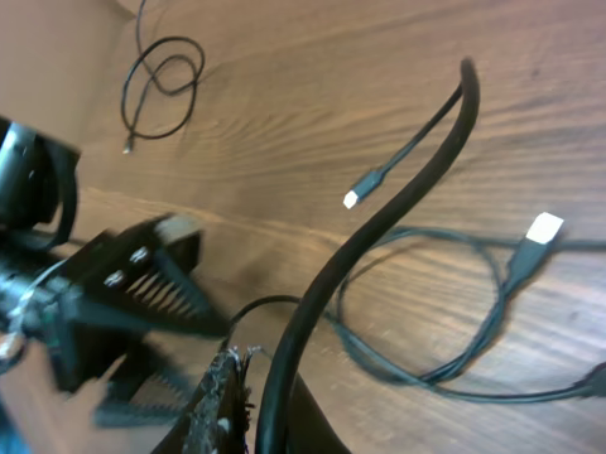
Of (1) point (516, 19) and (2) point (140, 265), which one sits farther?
(1) point (516, 19)

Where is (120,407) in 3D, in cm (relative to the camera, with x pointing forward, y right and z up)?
(26.2, -12.2, -12.1)

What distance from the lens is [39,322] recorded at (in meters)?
0.211

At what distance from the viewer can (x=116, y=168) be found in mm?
685

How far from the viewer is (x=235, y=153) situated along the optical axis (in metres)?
0.488

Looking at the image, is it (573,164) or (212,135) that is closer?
(573,164)

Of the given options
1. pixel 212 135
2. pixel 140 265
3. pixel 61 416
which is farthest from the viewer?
pixel 61 416

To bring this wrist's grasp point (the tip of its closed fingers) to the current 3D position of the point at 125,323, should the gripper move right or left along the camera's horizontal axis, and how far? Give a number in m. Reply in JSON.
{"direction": "left", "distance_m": 0.080}

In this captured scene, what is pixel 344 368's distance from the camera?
0.326 m

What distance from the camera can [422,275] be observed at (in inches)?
12.17

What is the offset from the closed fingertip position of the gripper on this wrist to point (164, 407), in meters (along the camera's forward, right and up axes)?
(0.175, -0.085, -0.088)

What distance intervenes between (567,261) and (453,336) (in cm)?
8.2

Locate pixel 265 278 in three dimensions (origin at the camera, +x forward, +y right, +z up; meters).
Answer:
(0.401, -0.037, -0.050)

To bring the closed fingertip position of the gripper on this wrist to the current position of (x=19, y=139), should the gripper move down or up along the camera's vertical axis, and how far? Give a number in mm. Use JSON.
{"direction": "up", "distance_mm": 89}

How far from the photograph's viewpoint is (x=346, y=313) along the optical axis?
13.29 inches

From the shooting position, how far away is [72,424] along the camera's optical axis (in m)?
0.548

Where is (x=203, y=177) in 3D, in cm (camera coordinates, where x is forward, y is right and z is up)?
(51.4, -12.7, 6.4)

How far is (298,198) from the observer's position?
1.328ft

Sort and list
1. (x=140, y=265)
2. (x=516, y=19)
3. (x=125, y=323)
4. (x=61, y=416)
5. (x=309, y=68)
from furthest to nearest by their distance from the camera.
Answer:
(x=61, y=416) > (x=309, y=68) > (x=516, y=19) > (x=140, y=265) > (x=125, y=323)

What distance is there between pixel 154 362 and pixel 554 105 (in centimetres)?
33.1

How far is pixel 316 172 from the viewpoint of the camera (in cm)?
40.0

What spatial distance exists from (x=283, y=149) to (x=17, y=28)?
26.97 inches

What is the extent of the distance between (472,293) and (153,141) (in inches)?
20.55

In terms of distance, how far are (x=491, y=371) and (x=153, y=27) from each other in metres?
0.797

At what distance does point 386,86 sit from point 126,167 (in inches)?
18.43

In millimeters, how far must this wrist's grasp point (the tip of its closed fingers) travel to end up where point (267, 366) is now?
291
